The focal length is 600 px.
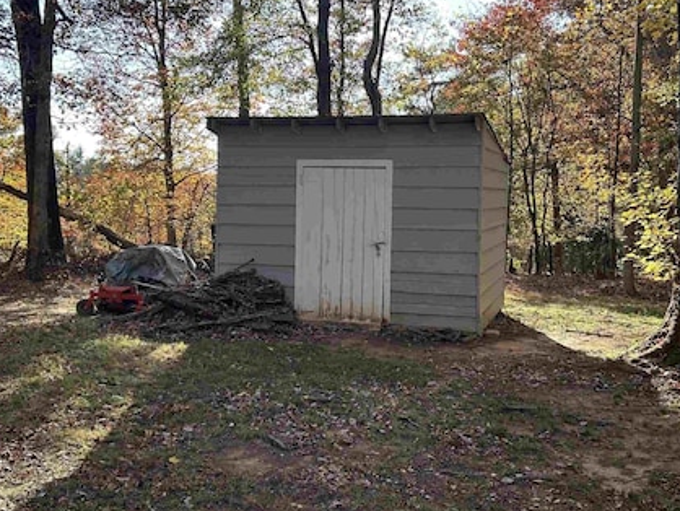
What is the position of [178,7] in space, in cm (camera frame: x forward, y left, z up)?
(1096, 300, 461)

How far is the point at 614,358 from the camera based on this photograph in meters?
6.10

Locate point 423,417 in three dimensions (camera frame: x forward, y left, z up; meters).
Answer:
(4.46, -0.62, -1.19)

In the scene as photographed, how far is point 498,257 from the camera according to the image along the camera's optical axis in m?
8.78

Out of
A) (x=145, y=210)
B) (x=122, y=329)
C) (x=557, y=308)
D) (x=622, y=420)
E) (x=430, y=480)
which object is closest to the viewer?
(x=430, y=480)

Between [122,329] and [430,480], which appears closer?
[430,480]

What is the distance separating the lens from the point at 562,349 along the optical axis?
680cm

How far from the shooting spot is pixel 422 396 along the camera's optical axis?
16.2ft

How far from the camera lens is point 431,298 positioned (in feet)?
23.4

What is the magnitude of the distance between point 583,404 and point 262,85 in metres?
11.9

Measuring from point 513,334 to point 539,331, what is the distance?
1.91 ft

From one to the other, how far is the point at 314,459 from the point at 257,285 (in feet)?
13.3

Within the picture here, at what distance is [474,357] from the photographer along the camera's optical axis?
249 inches

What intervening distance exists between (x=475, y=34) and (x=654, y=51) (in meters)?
4.17

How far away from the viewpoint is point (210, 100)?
622 inches

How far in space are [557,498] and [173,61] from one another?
14415 mm

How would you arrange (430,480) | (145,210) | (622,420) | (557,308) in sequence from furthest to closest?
1. (145,210)
2. (557,308)
3. (622,420)
4. (430,480)

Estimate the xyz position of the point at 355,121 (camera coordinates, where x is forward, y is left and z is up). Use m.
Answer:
(7.10, -0.19, 1.61)

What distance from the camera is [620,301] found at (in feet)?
36.5

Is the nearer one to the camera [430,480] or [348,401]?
[430,480]

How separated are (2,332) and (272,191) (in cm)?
340

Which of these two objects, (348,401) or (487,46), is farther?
(487,46)

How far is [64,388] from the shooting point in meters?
4.78
